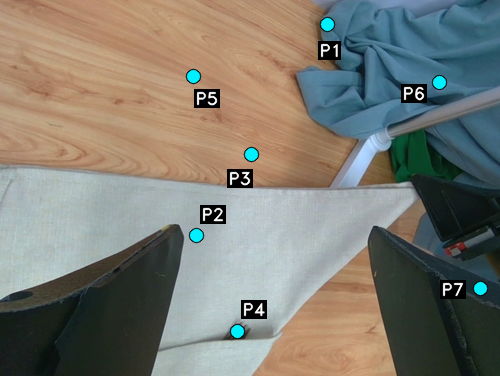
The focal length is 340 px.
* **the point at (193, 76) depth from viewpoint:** 421 millimeters
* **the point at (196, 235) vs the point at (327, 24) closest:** the point at (196, 235)
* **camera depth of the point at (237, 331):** 402 millimeters
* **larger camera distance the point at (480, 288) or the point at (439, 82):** the point at (439, 82)
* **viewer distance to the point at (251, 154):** 447 millimeters
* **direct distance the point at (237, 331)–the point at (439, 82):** 432 millimeters
